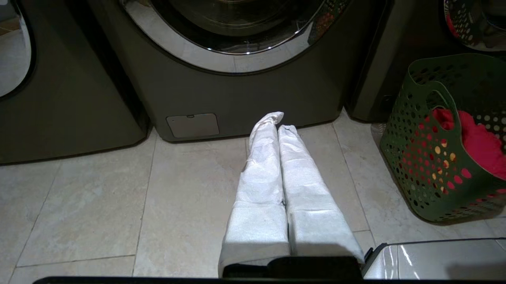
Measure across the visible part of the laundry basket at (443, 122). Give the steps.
True span ~ 47.8 cm
Endpoints: (443, 56), (443, 220)
Apparent span = 220 - 56 = 164 px
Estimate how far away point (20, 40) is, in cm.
61.3
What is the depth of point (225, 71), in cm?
73.9
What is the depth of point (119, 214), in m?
0.844
